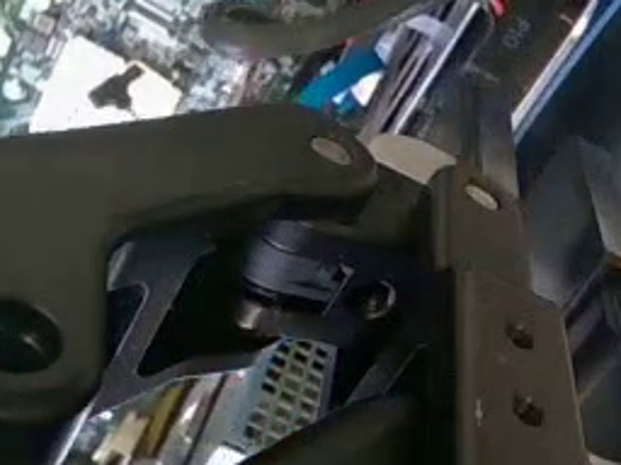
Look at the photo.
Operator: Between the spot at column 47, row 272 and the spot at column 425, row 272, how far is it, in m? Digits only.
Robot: 0.04
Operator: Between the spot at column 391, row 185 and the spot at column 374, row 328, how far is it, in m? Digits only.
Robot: 0.02
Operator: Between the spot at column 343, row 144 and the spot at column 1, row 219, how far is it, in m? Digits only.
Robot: 0.04
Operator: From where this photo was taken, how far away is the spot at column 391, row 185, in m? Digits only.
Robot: 0.12
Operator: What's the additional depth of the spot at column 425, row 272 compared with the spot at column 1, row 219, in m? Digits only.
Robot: 0.03
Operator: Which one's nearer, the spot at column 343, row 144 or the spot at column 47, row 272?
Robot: spot at column 47, row 272
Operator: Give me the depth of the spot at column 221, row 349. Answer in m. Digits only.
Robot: 0.11
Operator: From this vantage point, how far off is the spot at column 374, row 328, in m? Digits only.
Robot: 0.11
